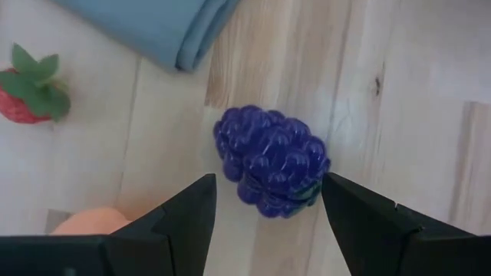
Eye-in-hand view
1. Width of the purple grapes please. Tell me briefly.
Around 0.043 metres, I'd say.
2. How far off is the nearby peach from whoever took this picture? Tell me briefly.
Roughly 0.131 metres from the viewpoint.
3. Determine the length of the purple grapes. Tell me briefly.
It comes to about 0.063 metres.
